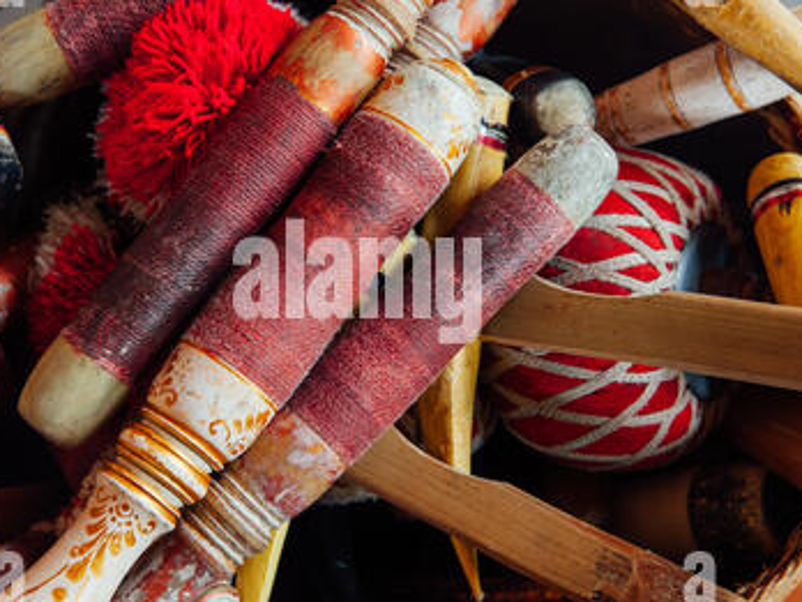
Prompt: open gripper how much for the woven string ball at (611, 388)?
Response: 9.6 centimeters.

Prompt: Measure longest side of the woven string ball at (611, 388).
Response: 13.8 centimeters.

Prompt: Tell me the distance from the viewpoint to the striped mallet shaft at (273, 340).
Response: 48.0 centimeters.

